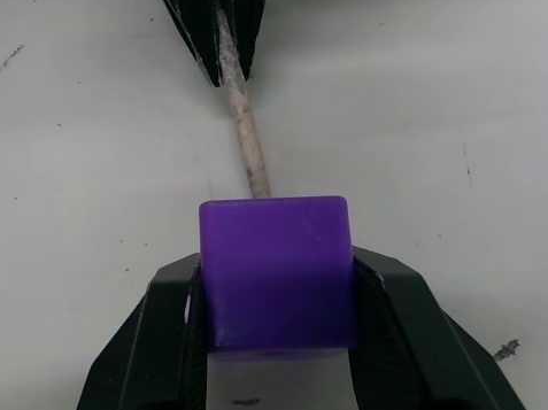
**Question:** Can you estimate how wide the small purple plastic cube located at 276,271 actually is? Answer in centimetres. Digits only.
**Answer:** 2.6

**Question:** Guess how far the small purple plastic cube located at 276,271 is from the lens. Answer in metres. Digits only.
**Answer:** 0.079

